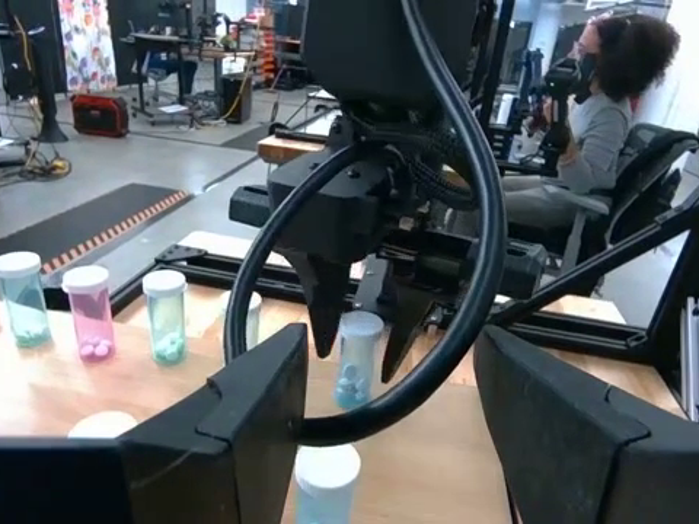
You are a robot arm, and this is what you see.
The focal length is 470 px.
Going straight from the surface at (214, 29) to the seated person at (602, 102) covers 470 cm.
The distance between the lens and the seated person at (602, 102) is 172 cm.
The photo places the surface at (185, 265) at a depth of 74 cm.
